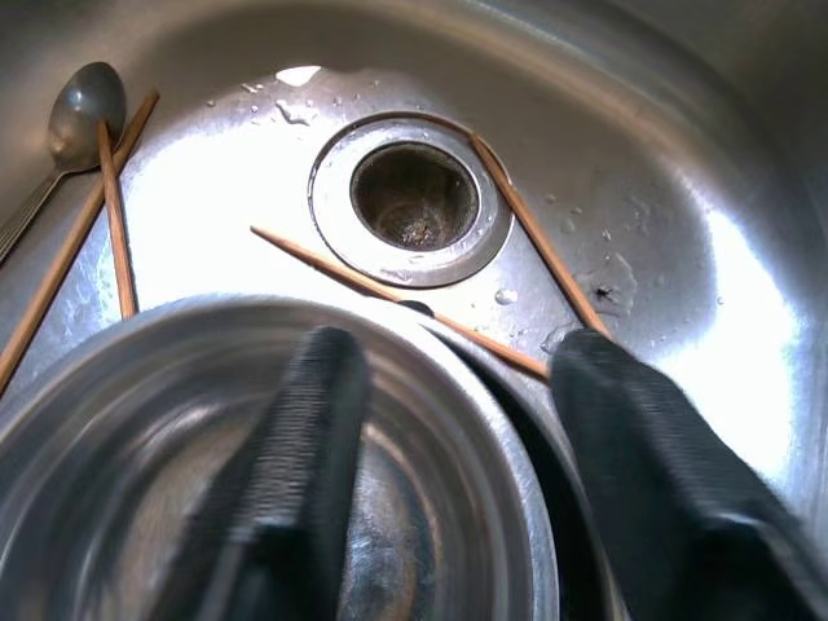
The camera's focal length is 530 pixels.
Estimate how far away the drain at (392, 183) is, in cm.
29.1
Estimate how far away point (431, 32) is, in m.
0.299
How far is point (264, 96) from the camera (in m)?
0.281
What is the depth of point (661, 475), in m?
0.063
